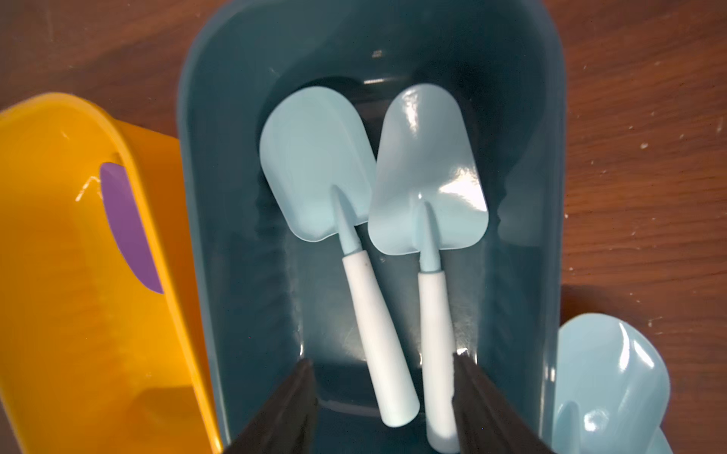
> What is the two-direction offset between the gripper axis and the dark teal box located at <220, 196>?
0.086m left, then 0.039m up
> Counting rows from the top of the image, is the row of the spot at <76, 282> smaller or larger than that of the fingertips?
smaller
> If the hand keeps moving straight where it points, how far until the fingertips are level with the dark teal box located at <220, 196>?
0.071m
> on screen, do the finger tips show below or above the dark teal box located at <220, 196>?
below
